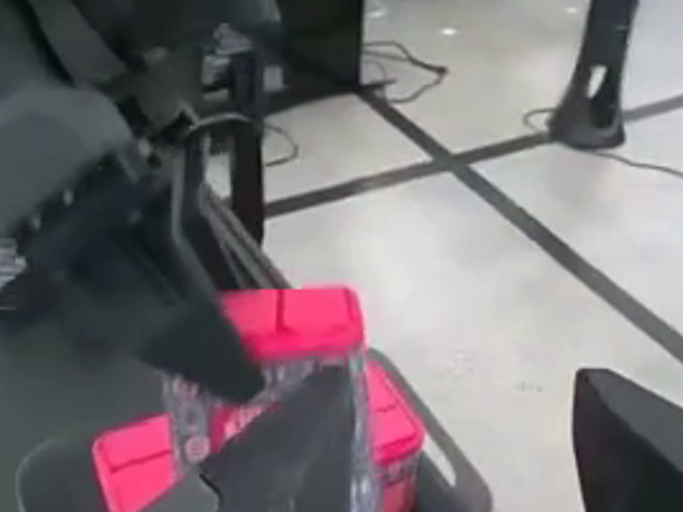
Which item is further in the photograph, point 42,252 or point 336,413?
point 42,252

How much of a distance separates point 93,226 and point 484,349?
1.646 m

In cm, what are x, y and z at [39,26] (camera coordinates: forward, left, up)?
(24.0, 8.5, 6.5)

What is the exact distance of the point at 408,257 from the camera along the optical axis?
2065mm

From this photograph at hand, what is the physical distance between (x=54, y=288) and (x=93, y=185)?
3.7 centimetres

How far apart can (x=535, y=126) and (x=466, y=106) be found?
25.2 cm

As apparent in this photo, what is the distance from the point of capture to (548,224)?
7.275 feet

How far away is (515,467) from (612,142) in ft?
4.631

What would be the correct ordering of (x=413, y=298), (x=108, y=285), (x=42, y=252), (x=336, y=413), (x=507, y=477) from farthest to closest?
(x=413, y=298) → (x=507, y=477) → (x=108, y=285) → (x=42, y=252) → (x=336, y=413)

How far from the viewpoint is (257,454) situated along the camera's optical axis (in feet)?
0.259

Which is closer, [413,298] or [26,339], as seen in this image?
[26,339]

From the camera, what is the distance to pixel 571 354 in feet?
5.891

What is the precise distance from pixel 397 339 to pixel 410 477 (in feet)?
4.583

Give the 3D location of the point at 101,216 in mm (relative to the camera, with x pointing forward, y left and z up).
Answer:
(210, 60, 10)

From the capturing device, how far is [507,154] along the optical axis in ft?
8.300

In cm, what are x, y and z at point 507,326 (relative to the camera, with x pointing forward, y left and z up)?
(186.8, -38.1, -16.0)

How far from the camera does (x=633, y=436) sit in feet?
0.276

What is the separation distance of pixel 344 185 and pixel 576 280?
2.305 ft

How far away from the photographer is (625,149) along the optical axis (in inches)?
101.63

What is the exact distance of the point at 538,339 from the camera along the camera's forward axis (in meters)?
1.831

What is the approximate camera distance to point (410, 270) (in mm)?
2025

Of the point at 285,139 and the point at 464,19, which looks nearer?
the point at 285,139

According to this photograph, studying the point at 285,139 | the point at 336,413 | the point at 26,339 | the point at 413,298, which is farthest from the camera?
the point at 285,139
